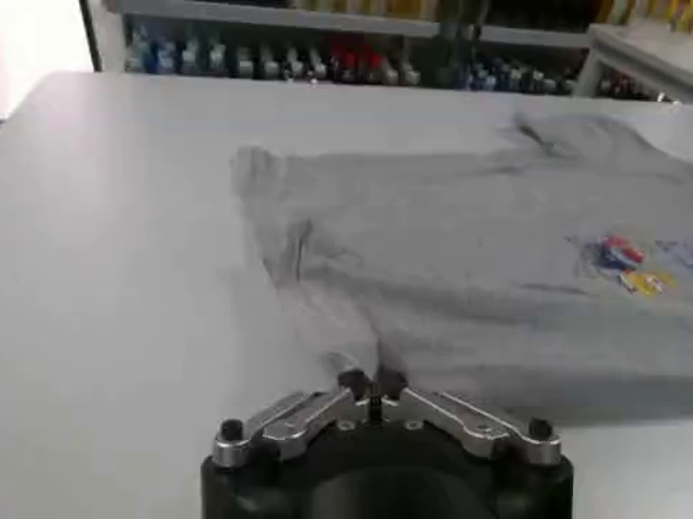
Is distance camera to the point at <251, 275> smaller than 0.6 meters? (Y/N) Y.
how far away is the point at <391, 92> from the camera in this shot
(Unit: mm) ~646 millimeters.
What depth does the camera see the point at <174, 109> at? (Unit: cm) ~52.0 centimeters.
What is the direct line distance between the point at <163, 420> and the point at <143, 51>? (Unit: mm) ~1352 millimeters.
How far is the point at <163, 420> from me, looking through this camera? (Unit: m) ~0.234 meters.
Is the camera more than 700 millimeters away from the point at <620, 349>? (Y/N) N.
